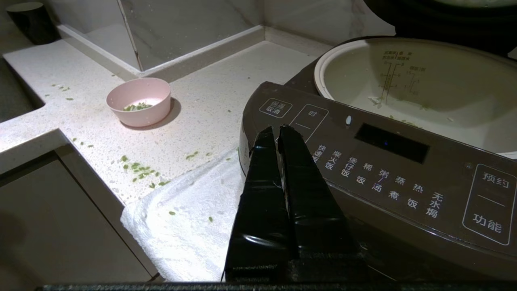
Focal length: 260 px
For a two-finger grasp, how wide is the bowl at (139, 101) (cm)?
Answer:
12.2 centimeters or so.
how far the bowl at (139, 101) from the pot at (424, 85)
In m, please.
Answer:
Best guess: 0.530 meters.
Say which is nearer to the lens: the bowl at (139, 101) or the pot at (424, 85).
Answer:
That would be the pot.
